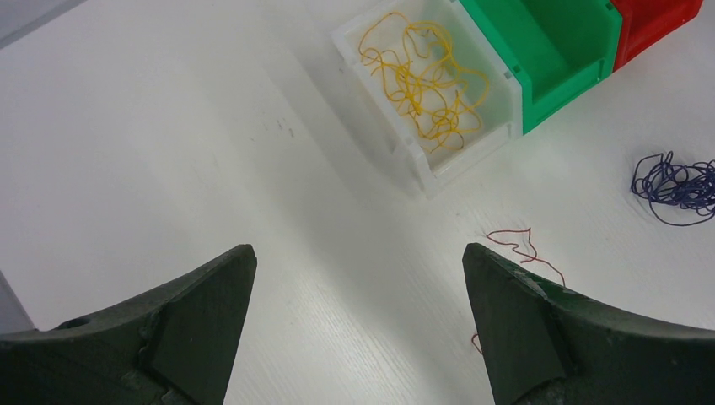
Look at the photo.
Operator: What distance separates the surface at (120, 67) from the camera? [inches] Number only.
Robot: 15.9
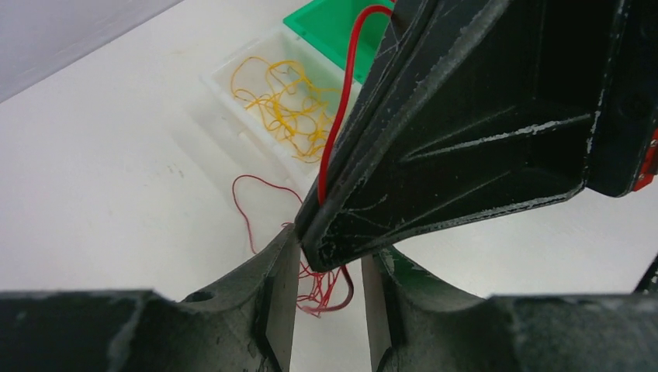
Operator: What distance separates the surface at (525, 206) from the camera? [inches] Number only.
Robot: 3.7
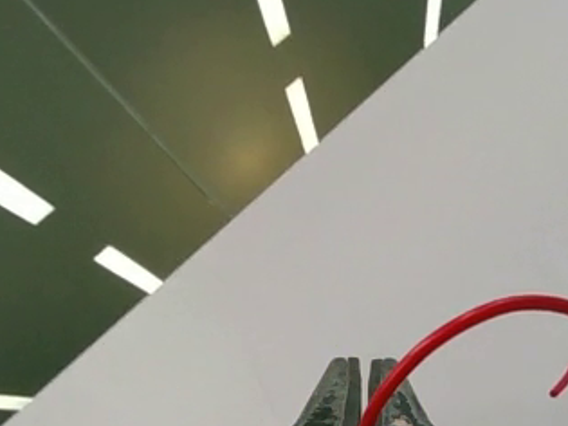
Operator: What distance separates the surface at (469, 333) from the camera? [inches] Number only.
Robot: 27.3
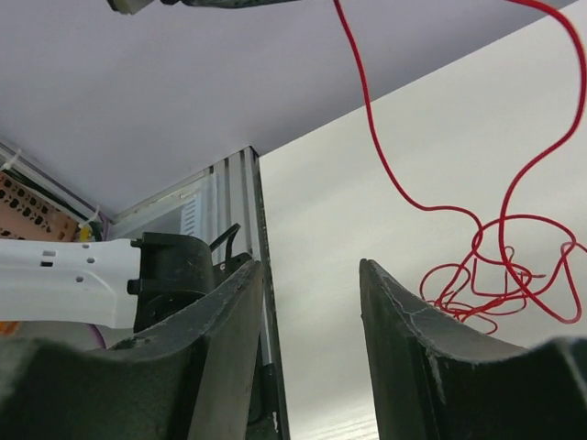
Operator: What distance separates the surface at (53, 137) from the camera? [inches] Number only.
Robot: 23.5
